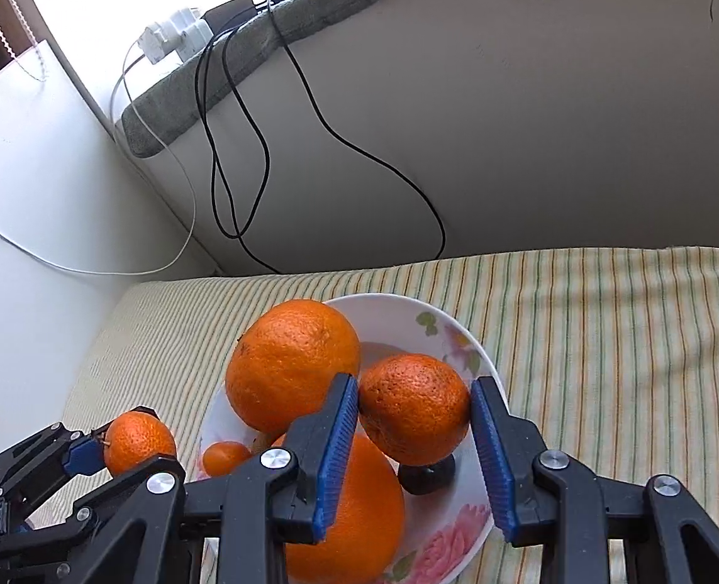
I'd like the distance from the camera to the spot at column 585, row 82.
The camera is 0.239 meters from the spot at column 585, row 82.

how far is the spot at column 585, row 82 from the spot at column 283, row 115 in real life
Estimated: 0.284 meters.

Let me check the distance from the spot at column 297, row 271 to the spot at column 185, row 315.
I'd say 0.231 meters.

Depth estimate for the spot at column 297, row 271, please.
That's 0.578 meters.

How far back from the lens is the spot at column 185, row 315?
It's about 0.370 meters away.

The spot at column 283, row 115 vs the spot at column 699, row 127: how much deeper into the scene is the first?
I'd say 0.145 meters.

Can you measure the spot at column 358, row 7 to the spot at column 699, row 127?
Approximately 0.310 meters.

